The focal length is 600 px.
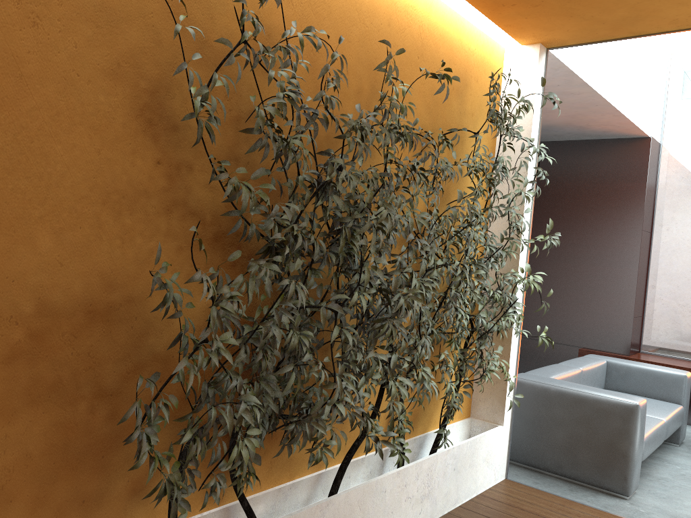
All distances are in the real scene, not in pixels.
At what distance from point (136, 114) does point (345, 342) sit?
1146 mm

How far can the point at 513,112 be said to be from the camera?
4.12m

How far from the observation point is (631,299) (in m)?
6.55

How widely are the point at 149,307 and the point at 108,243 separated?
0.92 feet

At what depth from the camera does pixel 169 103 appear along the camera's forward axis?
2143mm

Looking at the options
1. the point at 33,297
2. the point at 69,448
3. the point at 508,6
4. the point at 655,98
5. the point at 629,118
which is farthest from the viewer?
the point at 655,98

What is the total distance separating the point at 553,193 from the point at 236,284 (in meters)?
6.04

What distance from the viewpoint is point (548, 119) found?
20.1 ft

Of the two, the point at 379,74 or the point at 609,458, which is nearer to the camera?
the point at 379,74

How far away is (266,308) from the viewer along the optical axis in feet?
6.88

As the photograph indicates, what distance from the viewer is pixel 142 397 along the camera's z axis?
216cm

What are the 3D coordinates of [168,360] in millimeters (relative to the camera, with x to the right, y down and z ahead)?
(-660, 379, 2231)

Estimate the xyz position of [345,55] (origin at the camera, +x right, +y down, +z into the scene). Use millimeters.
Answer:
(2, -975, 2868)

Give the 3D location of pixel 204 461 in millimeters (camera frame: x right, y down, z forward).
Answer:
(-566, 813, 2406)

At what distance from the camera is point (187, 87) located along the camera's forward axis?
2198mm

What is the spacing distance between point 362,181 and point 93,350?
49.4 inches

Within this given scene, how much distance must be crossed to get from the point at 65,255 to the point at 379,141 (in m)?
1.38

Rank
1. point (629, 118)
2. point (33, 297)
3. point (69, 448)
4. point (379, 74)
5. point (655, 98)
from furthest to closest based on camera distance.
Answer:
1. point (655, 98)
2. point (629, 118)
3. point (379, 74)
4. point (69, 448)
5. point (33, 297)

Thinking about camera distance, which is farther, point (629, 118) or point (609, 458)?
point (629, 118)

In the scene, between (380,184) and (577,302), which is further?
(577,302)

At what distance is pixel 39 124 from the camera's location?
180 centimetres

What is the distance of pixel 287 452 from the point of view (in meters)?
2.78

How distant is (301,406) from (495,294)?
1.66 meters
